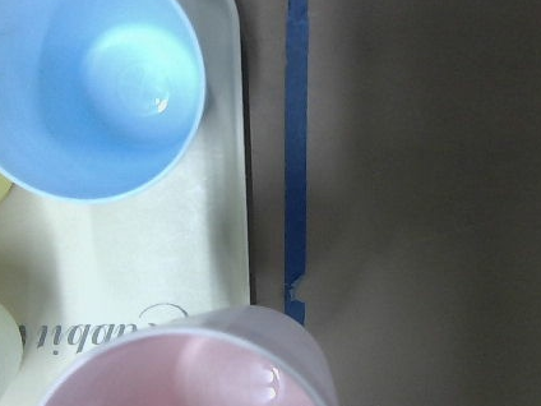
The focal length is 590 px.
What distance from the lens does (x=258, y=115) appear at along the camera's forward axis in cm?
26.6

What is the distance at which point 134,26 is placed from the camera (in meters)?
0.249

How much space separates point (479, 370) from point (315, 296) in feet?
0.293

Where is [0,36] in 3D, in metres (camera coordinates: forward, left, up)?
(0.192, 0.085, 0.052)

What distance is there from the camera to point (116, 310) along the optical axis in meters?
0.278

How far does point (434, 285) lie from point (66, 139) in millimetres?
174

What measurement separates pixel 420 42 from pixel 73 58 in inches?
5.73

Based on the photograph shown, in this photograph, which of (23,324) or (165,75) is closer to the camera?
(165,75)

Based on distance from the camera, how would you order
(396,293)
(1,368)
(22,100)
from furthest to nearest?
(396,293), (1,368), (22,100)

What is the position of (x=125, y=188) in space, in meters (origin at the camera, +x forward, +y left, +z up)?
(0.188, 0.045, 0.005)

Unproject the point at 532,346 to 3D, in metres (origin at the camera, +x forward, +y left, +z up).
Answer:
(0.281, -0.128, -0.070)

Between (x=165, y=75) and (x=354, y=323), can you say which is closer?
(x=165, y=75)

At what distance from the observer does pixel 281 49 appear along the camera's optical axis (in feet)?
0.857

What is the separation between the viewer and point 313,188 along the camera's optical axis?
10.67 inches

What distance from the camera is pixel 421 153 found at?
10.53 inches

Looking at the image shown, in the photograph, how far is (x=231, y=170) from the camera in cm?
26.6

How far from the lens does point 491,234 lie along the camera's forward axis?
27.3 centimetres

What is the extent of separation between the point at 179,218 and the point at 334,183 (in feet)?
0.239

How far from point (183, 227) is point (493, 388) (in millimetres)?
171

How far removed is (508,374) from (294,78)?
0.176 meters

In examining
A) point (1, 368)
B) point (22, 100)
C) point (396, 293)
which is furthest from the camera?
point (396, 293)

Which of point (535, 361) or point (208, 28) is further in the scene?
point (535, 361)

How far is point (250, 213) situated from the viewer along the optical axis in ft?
0.896
